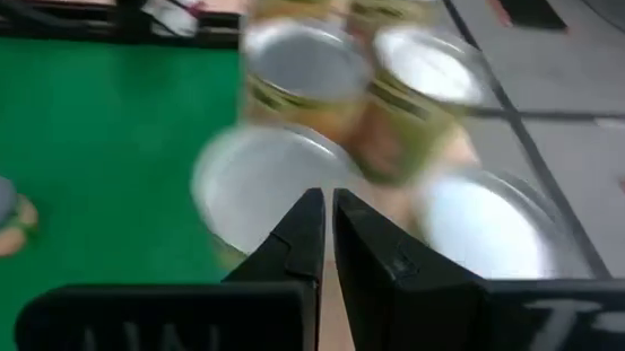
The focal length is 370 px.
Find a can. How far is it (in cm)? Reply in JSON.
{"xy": [307, 68], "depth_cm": 20.5}
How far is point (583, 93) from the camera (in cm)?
201.9
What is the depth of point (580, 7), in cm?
266.1
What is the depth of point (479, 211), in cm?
16.6
